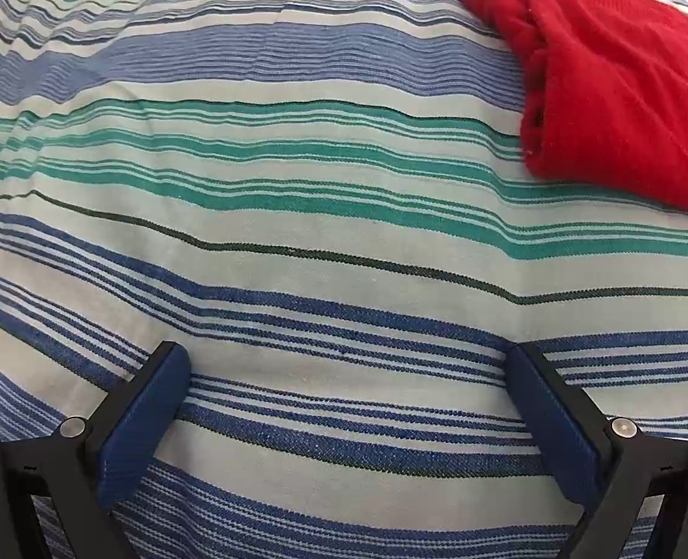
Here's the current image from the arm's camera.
> What's the distance from my viewpoint to point (191, 465) in cm?
7.4 centimetres
> Of point (505, 497) and the bed at (238, 213), which is a longer way from the camera?
The bed at (238, 213)
> distance camera point (250, 280)
(in cm)
9.7 centimetres
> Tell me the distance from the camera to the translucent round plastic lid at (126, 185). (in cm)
Not visible
